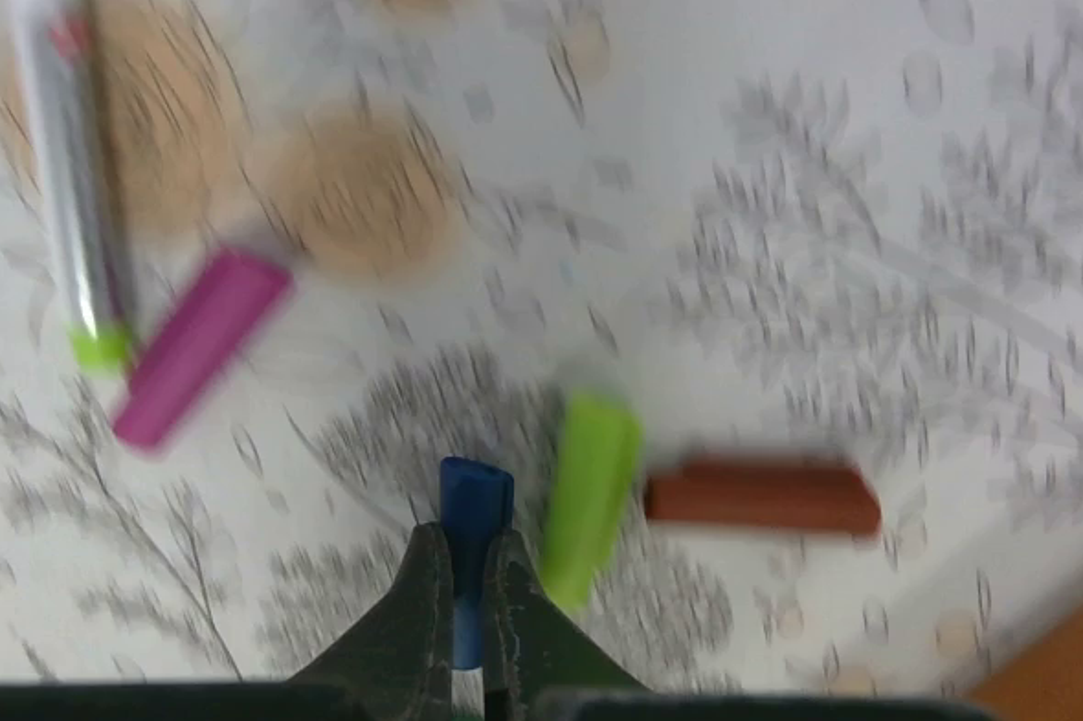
(1) what's the real distance the light green cap at pixel (602, 430) to the white pen at pixel (55, 43)
In centimetres, please. Leave out the unit.
Solution: 10.6
(2) Could you tell me the width of the magenta cap at pixel (239, 287)? In centimetres, please. Leave out the unit.
Solution: 1.2
(3) Let me know the depth of the magenta cap at pixel (239, 287). In centimetres, please. Leave out the unit.
Solution: 13.2
